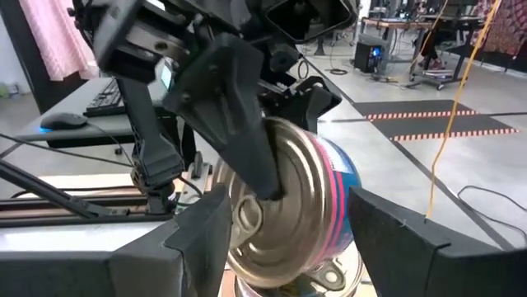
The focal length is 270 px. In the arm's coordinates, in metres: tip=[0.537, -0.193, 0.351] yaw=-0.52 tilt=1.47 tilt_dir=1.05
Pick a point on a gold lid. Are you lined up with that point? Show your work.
Gold lid: pixel (288, 207)
Where the gripper would land if lowered straight down: (285, 269)
Gap right in the image ≈ 0.001 m
Gap up in the image ≈ 0.018 m
Image right, in the arm's axes = (cos(yaw), sin(yaw)) = (cos(-0.52), sin(-0.52)) = (0.868, -0.497)
Image up, in the arm's axes = (-sin(yaw), cos(yaw)) = (0.497, 0.868)
Move = gap right · image right + gap up · image up = 0.001 · (0.868, -0.497) + 0.018 · (0.497, 0.868) = (0.010, 0.015) m
Target = tip + move = (0.537, -0.193) + (0.010, 0.015) = (0.547, -0.178) m
Distance to move = √(0.010² + 0.015²) = 0.018 m
Lined up (within 0.02 m)? 0.018 < 0.02, so yes
